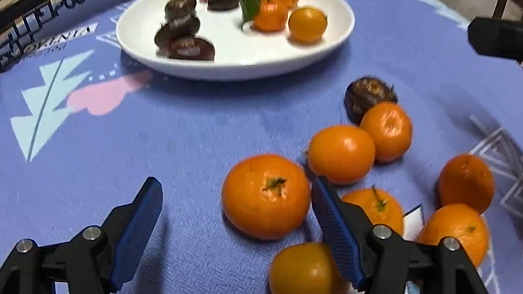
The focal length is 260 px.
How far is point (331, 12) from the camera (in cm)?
27.3
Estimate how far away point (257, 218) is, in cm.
10.8
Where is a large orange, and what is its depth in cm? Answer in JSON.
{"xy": [265, 196], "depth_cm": 11.0}
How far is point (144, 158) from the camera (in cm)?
16.9
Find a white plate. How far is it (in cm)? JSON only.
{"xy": [232, 74], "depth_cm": 18.5}
